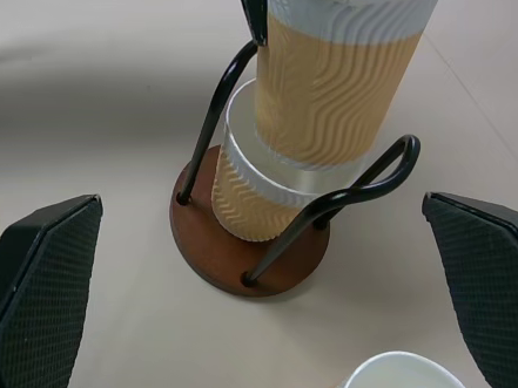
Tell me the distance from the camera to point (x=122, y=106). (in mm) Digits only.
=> 317
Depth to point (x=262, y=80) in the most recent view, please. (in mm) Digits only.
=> 189
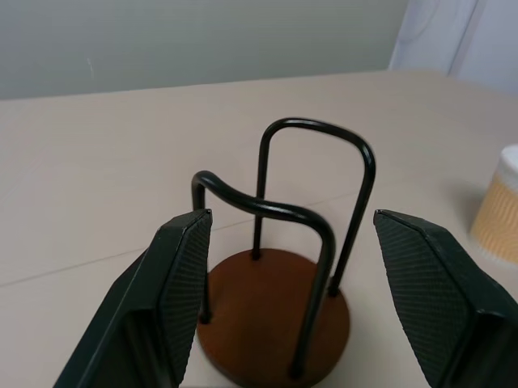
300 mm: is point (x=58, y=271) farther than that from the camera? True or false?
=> False.
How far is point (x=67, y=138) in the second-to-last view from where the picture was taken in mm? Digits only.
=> 295
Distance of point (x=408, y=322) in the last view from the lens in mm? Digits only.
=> 80
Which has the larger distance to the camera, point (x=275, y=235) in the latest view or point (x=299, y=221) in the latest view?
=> point (x=275, y=235) in the latest view
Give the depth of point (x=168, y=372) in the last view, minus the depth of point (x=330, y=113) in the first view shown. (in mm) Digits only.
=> -111
